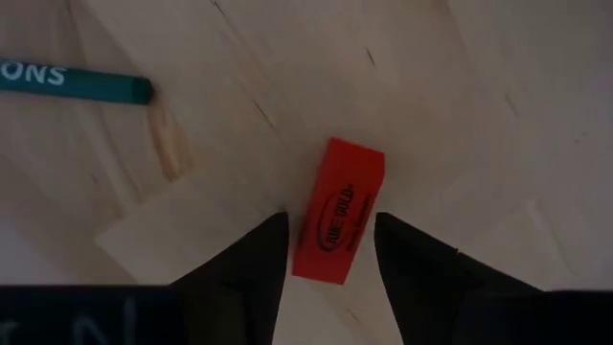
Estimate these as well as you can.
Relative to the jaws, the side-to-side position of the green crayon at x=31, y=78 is 7.8 cm to the left.
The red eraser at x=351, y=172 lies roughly 2.3 cm from the fingertips.
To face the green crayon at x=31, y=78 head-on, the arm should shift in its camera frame up.
